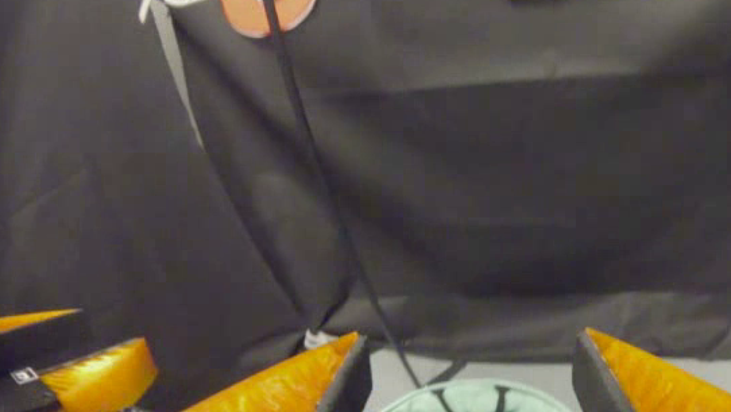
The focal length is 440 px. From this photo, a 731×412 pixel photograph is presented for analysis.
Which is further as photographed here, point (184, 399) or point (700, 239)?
point (184, 399)

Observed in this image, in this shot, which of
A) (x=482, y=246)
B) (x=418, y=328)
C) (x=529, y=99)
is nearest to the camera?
(x=529, y=99)

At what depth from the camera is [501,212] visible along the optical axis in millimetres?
844

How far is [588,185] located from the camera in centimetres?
73.8

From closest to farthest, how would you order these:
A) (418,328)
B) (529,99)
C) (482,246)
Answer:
(529,99) < (482,246) < (418,328)

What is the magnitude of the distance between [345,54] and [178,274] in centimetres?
81.2

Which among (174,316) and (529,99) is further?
(174,316)

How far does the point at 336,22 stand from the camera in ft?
2.448

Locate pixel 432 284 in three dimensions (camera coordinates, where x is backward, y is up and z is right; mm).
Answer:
(-1044, -220, 159)

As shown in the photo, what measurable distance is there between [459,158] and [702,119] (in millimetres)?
470

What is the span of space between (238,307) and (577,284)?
900 mm

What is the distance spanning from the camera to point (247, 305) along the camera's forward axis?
45.92 inches

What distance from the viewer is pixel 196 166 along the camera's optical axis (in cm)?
96.0

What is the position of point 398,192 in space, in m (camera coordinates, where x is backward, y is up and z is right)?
(-0.900, 0.032, 0.068)

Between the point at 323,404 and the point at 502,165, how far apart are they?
74.4 cm

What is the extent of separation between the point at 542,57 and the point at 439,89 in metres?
0.198

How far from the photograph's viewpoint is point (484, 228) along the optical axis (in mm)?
884

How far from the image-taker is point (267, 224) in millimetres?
1018

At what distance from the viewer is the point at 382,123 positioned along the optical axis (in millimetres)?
834

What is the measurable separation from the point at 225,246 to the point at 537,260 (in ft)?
2.468

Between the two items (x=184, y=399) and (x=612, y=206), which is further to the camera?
(x=184, y=399)

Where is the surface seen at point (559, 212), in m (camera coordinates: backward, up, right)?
(-0.795, -0.019, 0.381)

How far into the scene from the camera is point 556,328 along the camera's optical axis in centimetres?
92.8
